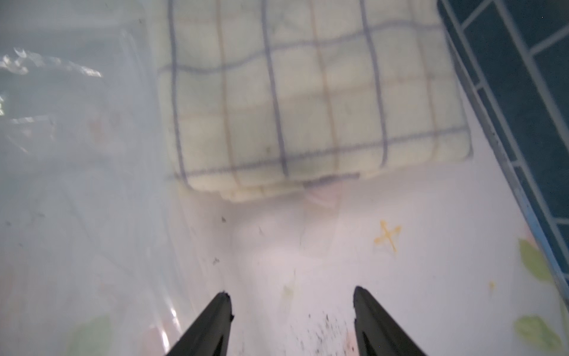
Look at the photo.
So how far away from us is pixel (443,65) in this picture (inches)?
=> It's about 5.3 in away.
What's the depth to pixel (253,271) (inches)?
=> 6.7 in, roughly.
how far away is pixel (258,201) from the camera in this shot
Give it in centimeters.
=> It's 17.5 cm away.
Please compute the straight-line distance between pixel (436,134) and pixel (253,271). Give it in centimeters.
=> roughly 16.7 cm
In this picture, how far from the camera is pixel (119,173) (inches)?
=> 6.8 in or so.
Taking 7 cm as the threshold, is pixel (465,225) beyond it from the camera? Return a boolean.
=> True
